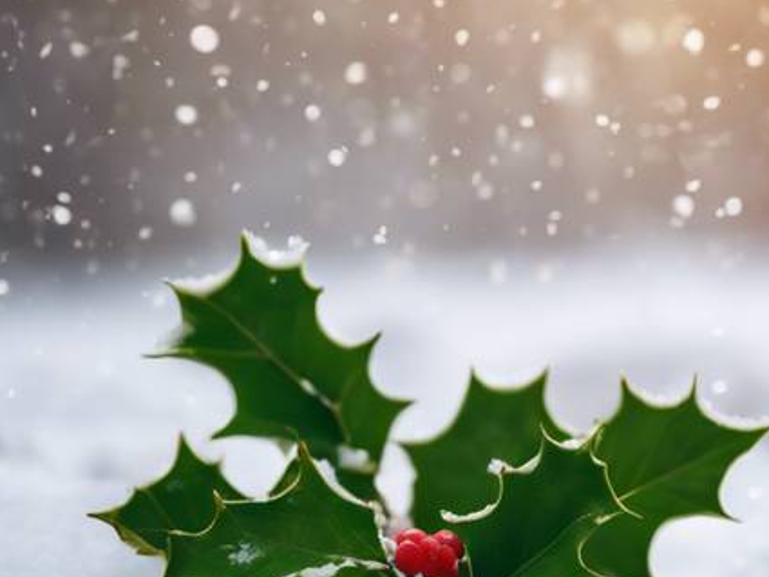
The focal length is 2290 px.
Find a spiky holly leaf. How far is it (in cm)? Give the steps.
Position in the image: (286, 364)
Edges: (181, 284), (379, 458)
Apparent size = √((379 - 181)² + (458 - 284)²) = 264 px
Physical size ≈ 6.1 cm
Distance from the camera = focal length × physical size / apparent size = 2290 × 6.1 / 264 = 52.9 cm
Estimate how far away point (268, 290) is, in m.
0.52
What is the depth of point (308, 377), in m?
0.53
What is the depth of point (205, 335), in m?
0.52
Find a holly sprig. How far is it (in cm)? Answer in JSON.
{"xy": [464, 501], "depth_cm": 52.9}
